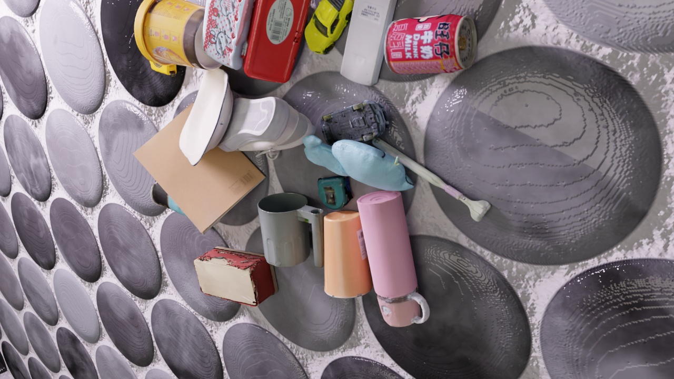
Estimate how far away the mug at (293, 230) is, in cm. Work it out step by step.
Endpoints: (290, 192), (290, 266)
Physical span ≈ 12.3 cm
Span in the image = 266 - 192 = 74 px
Focal length ≈ 480 px
Distance = focal length · physical span / span in the image = 480 · 12.3 / 74 = 79.8 cm
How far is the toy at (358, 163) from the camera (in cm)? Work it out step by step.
Endpoints: (303, 143), (412, 182)
Physical span ≈ 16.3 cm
Span in the image = √((412 - 303)² + (182 - 143)²) = 116 px
Distance = focal length · physical span / span in the image = 480 · 16.3 / 116 = 67.4 cm
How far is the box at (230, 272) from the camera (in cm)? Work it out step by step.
Endpoints: (194, 266), (276, 282)
Physical span ≈ 16.6 cm
Span in the image = √((276 - 194)² + (282 - 266)²) = 84 px
Distance = focal length · physical span / span in the image = 480 · 16.6 / 84 = 94.9 cm
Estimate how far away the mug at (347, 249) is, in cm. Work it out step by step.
Endpoints: (346, 210), (348, 298)
Physical span ≈ 13.9 cm
Span in the image = √((348 - 346)² + (298 - 210)²) = 88 px
Distance = focal length · physical span / span in the image = 480 · 13.9 / 88 = 75.8 cm
